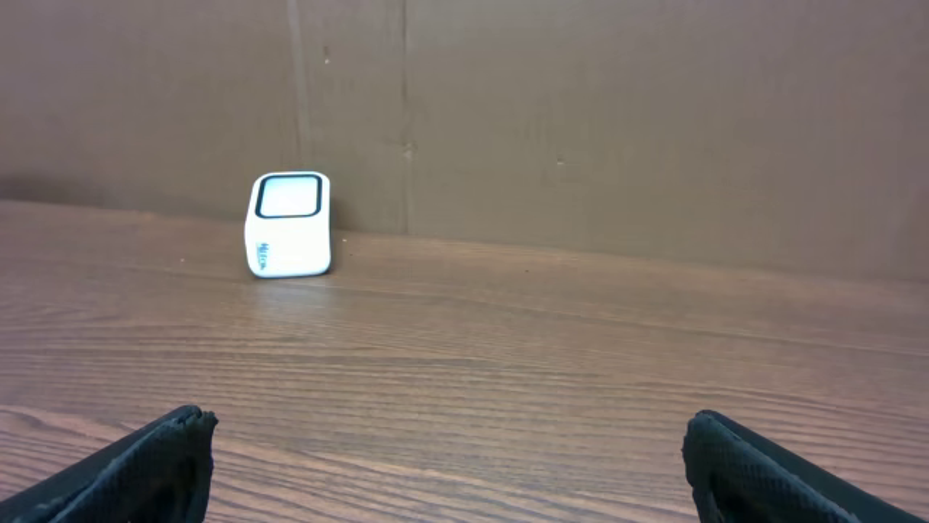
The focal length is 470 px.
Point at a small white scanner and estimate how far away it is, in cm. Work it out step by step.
Position in the image: (288, 253)
Edges: (245, 225), (328, 223)
Span in pixels = √((328 - 245)² + (225 - 223)²) = 83 px
Real span ≈ 8.8 cm
Distance = focal length · real span / span in pixels = 470 · 8.8 / 83 = 49.8 cm
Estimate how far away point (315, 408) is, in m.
0.351
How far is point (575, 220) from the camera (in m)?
0.607
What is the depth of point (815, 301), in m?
0.519
